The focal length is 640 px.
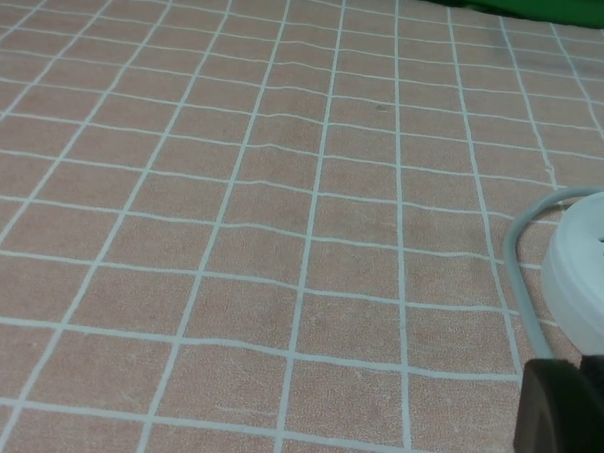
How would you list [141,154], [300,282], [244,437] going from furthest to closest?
[141,154], [300,282], [244,437]

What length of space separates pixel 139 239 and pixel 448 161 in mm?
202

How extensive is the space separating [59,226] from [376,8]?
415 mm

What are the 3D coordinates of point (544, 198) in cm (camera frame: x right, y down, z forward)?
(14.6, -1.7, 38.1)

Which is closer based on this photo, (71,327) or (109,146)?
(71,327)

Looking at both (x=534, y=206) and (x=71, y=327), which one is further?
(x=534, y=206)

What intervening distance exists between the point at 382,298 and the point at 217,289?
80 millimetres

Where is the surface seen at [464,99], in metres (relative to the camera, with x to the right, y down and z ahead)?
(0.124, -0.097, 0.488)

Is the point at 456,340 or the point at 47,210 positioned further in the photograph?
the point at 47,210

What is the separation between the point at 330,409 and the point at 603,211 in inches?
6.98

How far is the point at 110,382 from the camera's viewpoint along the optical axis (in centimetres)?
26.3

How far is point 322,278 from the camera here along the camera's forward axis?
1.045ft

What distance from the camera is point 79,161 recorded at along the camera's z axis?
39.2 centimetres

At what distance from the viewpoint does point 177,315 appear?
295mm

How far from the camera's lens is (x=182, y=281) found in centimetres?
31.3

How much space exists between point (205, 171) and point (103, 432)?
0.602 feet

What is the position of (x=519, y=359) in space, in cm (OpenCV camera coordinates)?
(9.7, 5.9, 28.1)

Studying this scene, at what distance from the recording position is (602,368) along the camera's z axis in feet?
0.349

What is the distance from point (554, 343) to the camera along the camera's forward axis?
291mm

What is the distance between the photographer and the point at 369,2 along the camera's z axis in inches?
25.54

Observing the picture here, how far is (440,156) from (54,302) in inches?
9.89

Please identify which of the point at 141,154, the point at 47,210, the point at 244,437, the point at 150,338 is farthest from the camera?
the point at 141,154

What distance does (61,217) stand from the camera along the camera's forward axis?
0.347 metres
